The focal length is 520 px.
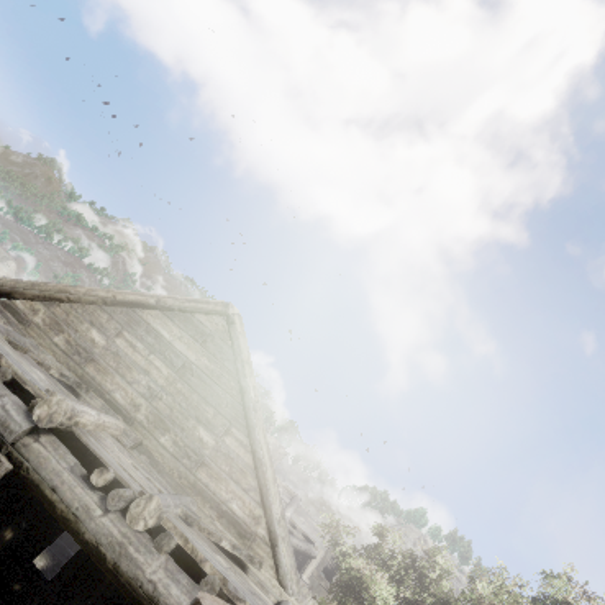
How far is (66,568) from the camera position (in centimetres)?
897

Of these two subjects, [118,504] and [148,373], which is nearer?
[118,504]

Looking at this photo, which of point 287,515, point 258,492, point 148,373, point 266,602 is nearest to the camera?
point 266,602

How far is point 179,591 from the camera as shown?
7082 mm

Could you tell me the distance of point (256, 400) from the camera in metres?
10.7

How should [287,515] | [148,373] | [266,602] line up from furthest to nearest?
1. [287,515]
2. [148,373]
3. [266,602]

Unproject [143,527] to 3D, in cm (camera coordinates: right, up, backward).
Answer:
(-195, -277, -737)

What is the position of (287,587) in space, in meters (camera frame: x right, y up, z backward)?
(-0.15, -4.49, -9.24)

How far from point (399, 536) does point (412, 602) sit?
2.11 m

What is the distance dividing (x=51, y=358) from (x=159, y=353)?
1887mm

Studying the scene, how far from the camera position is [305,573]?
27.8 m

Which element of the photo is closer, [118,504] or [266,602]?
[118,504]

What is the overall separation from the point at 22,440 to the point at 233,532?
3.79m

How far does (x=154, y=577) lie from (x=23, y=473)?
219cm

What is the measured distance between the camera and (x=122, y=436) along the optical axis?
32.2 ft

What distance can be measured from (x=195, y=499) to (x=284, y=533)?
1628 millimetres

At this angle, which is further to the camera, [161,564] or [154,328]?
[154,328]

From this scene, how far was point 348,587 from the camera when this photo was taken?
22.2 meters

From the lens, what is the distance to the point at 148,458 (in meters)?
9.94

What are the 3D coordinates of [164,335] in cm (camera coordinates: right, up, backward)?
(-272, -58, -1121)

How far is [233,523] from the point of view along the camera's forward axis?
9665 mm

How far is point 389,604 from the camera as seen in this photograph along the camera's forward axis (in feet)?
62.4

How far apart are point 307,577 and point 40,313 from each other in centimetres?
2178
